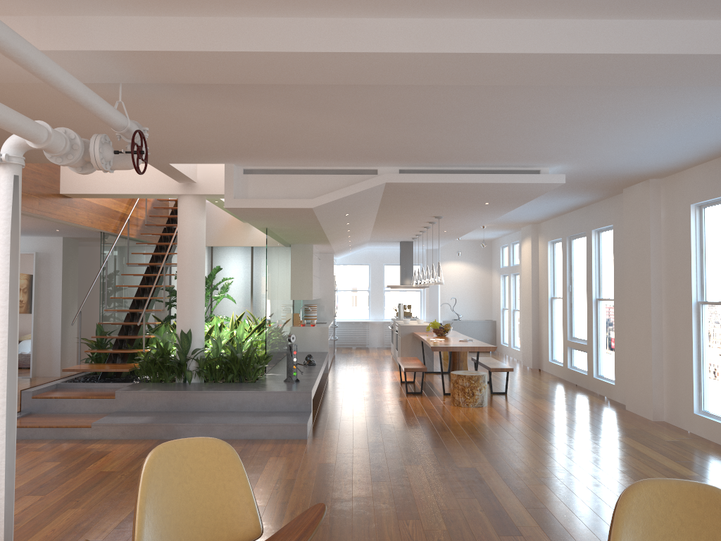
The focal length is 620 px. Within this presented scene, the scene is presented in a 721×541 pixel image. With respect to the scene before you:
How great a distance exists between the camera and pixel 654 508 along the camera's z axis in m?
2.28

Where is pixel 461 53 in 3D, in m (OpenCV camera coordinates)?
(0.50, -1.09, 3.12)

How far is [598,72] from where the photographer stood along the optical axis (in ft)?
11.1

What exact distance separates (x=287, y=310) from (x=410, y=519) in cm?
694

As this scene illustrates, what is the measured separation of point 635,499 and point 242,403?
16.2 feet

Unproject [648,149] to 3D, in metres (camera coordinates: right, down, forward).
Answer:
(2.57, -1.08, 5.58)

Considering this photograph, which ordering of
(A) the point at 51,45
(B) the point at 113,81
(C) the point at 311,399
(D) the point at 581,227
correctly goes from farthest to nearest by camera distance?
(D) the point at 581,227 → (C) the point at 311,399 → (B) the point at 113,81 → (A) the point at 51,45

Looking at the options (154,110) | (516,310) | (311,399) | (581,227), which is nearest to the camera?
(154,110)

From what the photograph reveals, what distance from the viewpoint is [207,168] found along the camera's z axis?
290 inches

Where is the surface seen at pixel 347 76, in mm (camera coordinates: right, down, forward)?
(-72, -1075, 3461)

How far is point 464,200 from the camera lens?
7460 mm

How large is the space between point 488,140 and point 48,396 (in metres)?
5.22

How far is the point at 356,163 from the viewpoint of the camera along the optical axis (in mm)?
6219

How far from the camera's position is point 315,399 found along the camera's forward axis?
828 cm

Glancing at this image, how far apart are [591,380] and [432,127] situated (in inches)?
226

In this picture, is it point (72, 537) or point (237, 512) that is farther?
point (72, 537)

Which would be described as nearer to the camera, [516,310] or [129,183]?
[129,183]

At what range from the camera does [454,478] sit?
4795 mm

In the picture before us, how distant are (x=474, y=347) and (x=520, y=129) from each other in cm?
406

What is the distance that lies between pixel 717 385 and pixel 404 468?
10.8 feet

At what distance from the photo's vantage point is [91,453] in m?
5.52

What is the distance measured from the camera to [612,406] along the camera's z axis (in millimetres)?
7857
